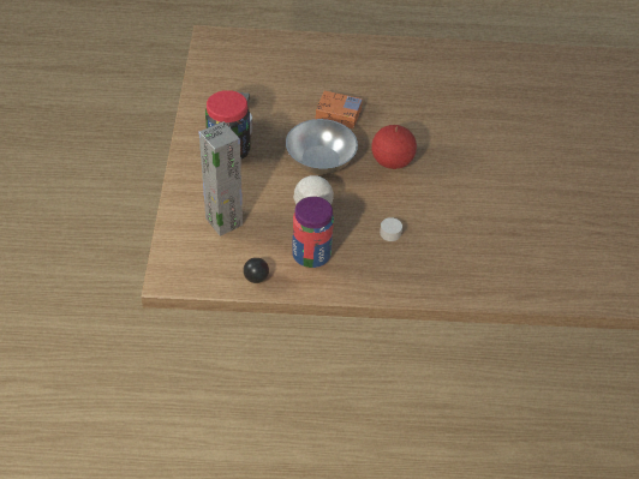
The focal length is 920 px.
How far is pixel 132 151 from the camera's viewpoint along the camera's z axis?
2906 mm

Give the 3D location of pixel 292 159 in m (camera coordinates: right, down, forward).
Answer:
(-0.045, -0.136, 1.558)

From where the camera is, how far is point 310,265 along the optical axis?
1.438 metres

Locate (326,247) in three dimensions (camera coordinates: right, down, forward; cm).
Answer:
(1.0, 1.3, 141.8)

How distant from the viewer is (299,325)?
249.1 centimetres

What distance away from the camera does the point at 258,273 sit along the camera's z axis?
1.396 meters

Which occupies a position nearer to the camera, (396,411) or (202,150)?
(202,150)

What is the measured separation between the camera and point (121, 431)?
2.263 metres

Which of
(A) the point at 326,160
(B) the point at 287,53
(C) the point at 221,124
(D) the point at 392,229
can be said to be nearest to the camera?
(C) the point at 221,124

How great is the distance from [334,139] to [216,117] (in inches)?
8.73

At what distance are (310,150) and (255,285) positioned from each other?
1.016 ft

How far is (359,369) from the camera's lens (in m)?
2.408

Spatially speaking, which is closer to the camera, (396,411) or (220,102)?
(220,102)

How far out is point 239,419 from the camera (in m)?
2.297

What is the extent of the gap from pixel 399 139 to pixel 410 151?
0.093 feet

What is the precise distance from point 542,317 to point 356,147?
0.425m

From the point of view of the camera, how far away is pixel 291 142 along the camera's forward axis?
1.593m
